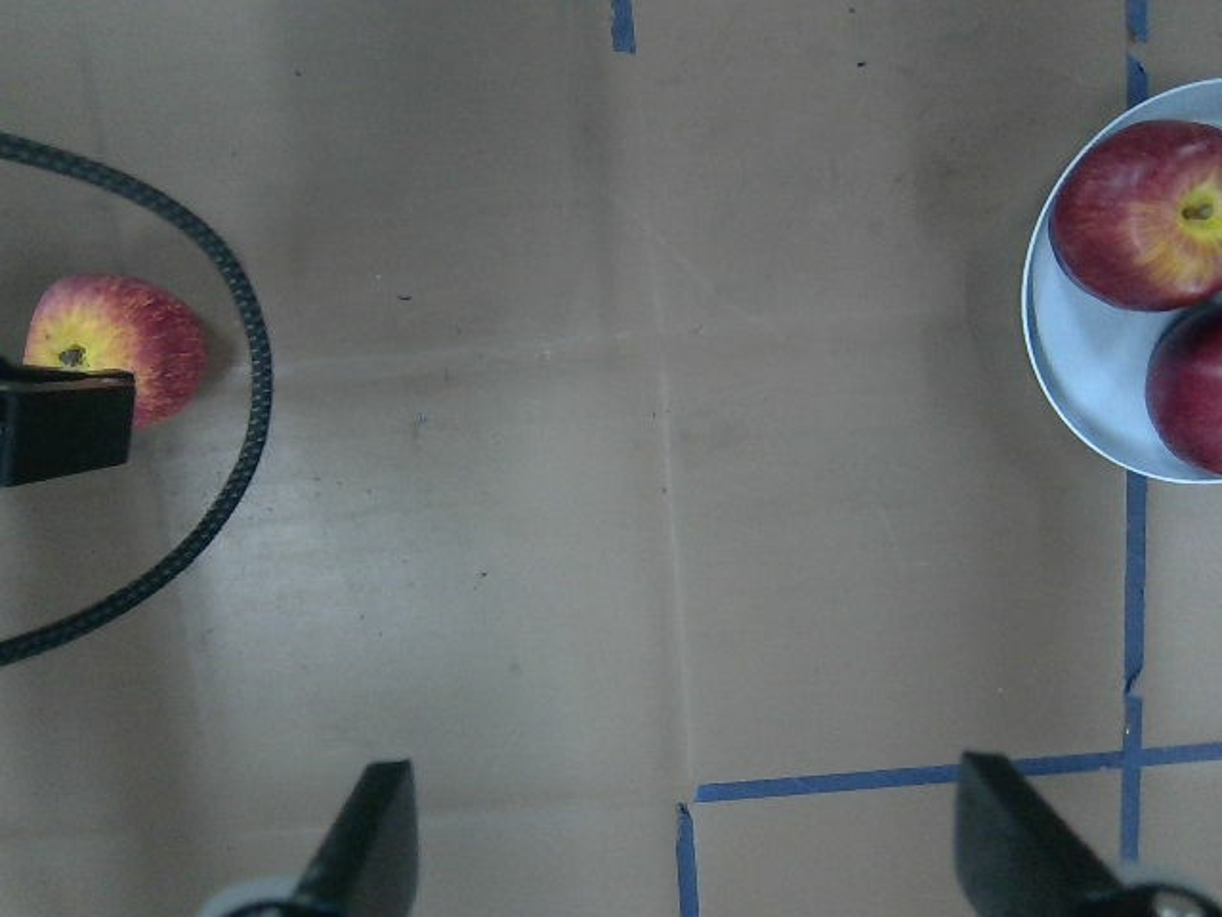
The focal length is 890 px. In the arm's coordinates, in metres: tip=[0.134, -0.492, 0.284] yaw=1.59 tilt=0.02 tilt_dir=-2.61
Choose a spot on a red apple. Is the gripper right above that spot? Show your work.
Red apple: at (96, 319)
Where the gripper would land: (645, 517)
Error right in the image ≈ -0.229 m
Error up in the image ≈ 0.099 m
Image right, in the arm's axes = (cos(yaw), sin(yaw)) = (cos(1.59), sin(1.59)) = (-0.019, 1.000)
Image up, in the arm's axes = (-sin(yaw), cos(yaw)) = (-1.000, -0.019)
Move = error right × image right + error up × image up = -0.229 × (-0.019, 1.000) + 0.099 × (-1.000, -0.019) = (-0.095, -0.231) m
Goal = tip + move = (0.134, -0.492) + (-0.095, -0.231) = (0.039, -0.723) m
Distance to move = √((-0.095)² + (-0.231)²) = 0.250 m
Lined up (within 0.02 m)? 0.250 ≥ 0.02, so no
